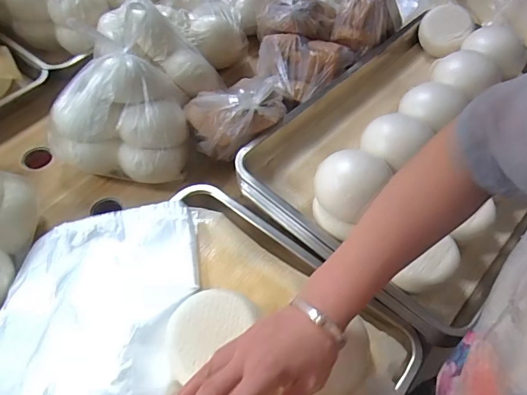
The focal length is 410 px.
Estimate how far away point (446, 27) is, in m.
0.764
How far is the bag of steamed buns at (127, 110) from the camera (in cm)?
62.3
